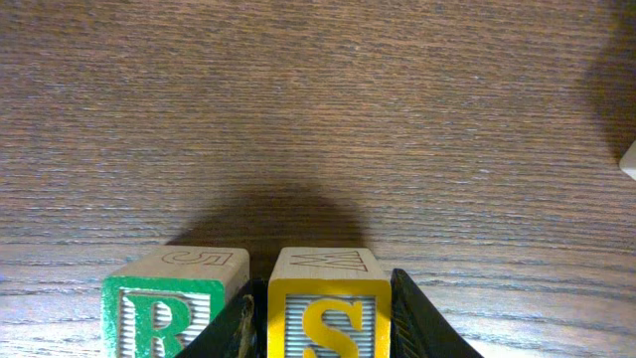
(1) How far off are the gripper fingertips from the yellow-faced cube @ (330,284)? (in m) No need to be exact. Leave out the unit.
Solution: 0.02
